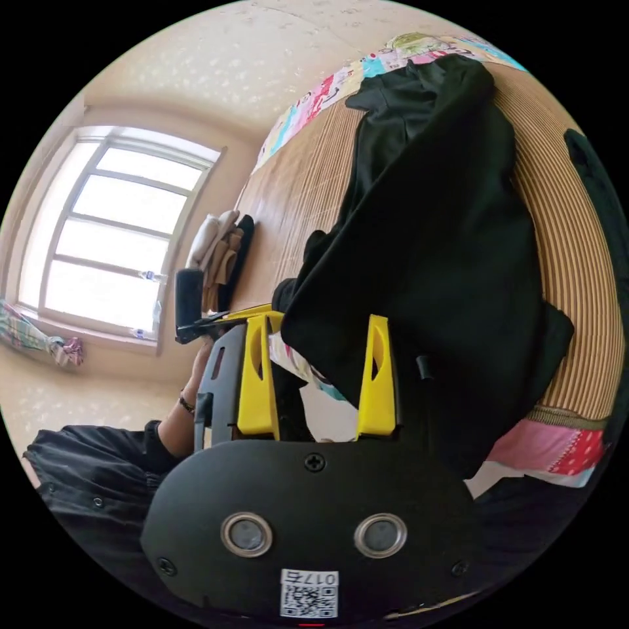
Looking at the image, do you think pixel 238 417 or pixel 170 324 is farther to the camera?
pixel 170 324

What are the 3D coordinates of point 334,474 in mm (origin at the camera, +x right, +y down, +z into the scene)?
(6, 43, 41)

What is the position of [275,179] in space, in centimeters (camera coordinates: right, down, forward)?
(-16.0, -58.8, 61.7)

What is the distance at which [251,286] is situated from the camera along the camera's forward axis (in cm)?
54.1

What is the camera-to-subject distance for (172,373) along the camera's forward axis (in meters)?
1.404

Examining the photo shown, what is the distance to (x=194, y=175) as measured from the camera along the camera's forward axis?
132.3 centimetres

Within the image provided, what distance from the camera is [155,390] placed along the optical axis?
122.0 centimetres

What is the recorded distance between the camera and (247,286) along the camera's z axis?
0.570m

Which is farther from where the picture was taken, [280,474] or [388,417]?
[388,417]

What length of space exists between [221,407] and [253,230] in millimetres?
744

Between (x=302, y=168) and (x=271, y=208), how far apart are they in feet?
0.580

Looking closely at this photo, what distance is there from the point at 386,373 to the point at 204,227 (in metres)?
0.756

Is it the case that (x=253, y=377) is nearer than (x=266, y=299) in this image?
Yes

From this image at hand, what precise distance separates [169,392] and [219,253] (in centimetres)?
151.7

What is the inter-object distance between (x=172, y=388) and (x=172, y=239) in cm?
140.7

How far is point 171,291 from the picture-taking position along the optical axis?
134.6 cm

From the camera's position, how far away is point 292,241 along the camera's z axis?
406mm

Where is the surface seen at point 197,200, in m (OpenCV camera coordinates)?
(-1.072, -1.110, 1.264)

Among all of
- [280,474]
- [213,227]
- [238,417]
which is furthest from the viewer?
[213,227]

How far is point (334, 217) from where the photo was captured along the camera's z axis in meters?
0.313

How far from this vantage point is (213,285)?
630 millimetres

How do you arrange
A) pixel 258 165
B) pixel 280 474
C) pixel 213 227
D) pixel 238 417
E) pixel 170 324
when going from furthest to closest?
pixel 170 324 → pixel 258 165 → pixel 213 227 → pixel 238 417 → pixel 280 474
